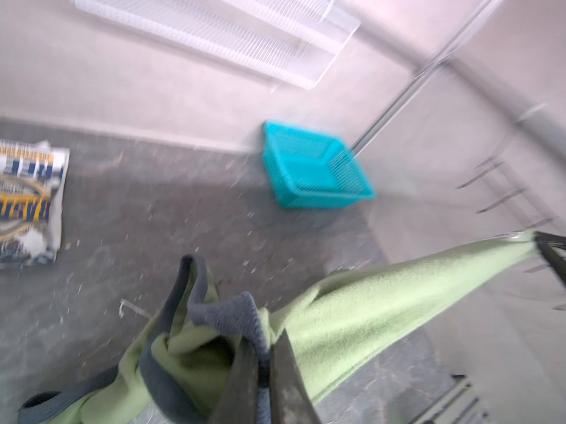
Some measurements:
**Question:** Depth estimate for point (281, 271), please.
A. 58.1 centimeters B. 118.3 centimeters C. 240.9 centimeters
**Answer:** A

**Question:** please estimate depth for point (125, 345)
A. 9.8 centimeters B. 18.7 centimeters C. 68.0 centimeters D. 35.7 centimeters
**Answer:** D

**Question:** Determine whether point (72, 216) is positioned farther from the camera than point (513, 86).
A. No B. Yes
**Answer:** A

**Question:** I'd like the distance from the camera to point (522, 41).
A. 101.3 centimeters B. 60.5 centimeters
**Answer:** B

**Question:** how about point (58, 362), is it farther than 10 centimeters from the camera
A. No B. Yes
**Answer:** B

